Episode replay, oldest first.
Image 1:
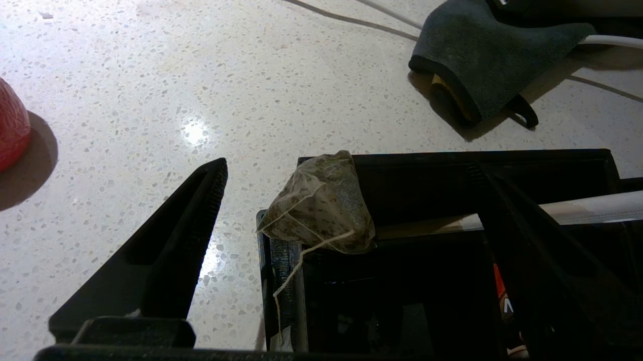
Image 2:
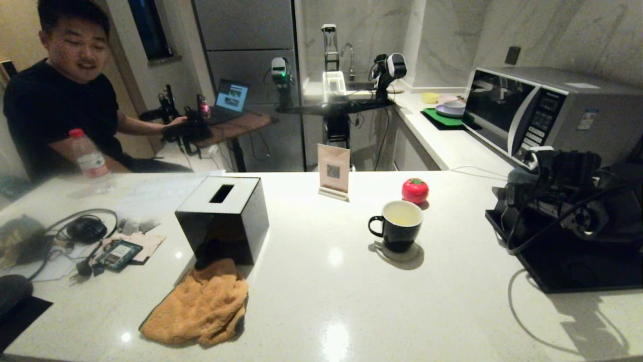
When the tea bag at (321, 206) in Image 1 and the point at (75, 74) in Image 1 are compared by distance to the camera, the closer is the tea bag at (321, 206) in Image 1.
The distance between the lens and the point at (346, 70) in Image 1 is 284 mm.
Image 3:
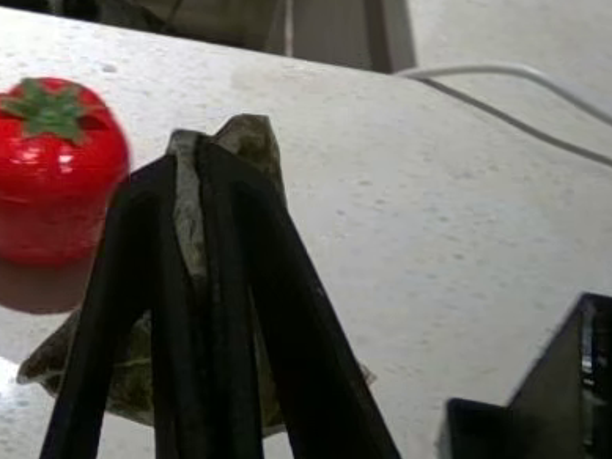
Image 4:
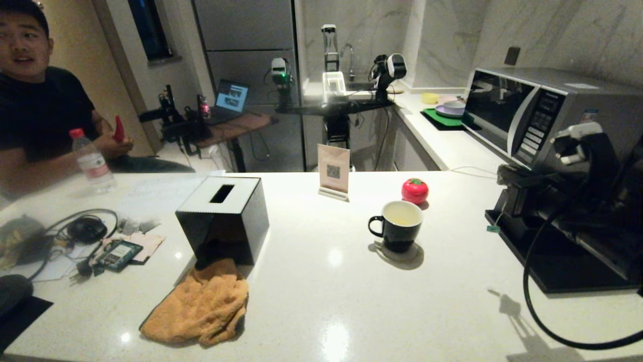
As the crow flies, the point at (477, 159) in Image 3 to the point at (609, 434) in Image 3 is 239 mm.
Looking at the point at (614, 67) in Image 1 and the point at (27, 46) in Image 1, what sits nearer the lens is the point at (27, 46) in Image 1.
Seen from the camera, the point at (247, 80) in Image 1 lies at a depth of 265 mm.
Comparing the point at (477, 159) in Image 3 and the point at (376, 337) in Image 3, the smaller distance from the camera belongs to the point at (376, 337) in Image 3.
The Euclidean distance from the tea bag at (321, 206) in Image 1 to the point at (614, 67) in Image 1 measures 417 mm.
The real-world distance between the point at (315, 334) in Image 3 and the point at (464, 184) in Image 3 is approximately 442 mm.
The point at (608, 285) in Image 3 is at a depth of 507 mm.
